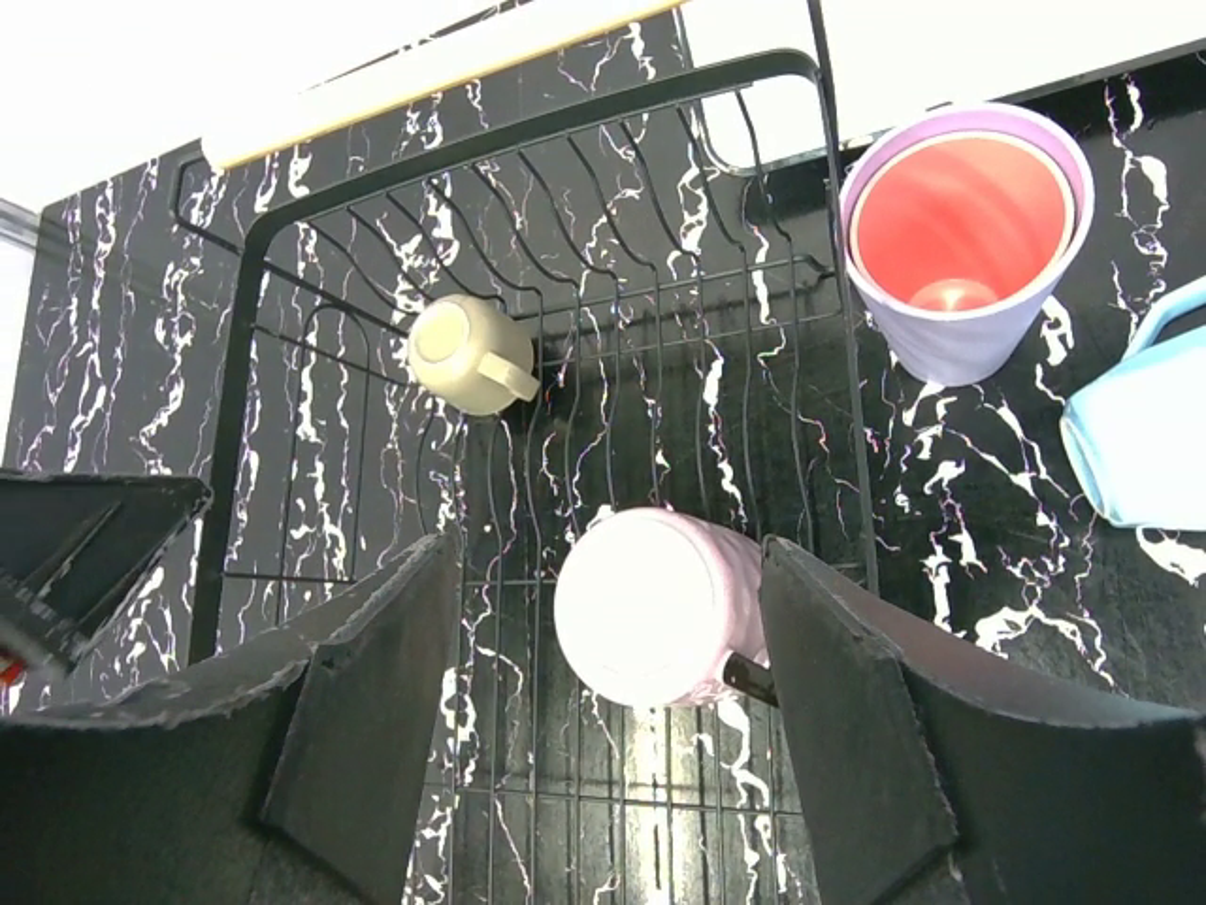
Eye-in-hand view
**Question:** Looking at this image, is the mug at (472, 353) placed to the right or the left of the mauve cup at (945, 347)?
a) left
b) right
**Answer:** a

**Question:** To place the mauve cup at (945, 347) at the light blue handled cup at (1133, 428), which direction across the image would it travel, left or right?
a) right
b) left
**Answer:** a

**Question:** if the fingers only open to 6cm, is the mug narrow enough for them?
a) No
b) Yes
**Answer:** a

